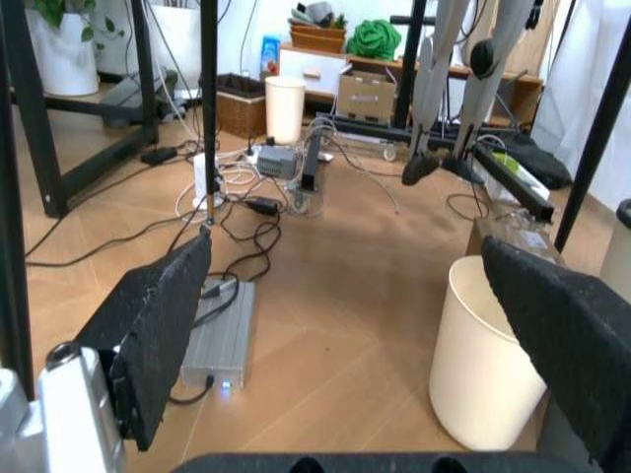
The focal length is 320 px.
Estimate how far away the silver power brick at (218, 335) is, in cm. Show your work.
Physical size ≈ 23.1 cm
Edges: (212, 375), (228, 280)
Size in the image = √((228 − 212)² + (375 − 280)²) = 96 px
Distance from the camera = focal length × physical size / size in the image = 320 × 23.1 / 96 = 77.0 cm
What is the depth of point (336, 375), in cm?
77.4
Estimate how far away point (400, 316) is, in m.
0.950
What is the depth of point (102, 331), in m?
0.074
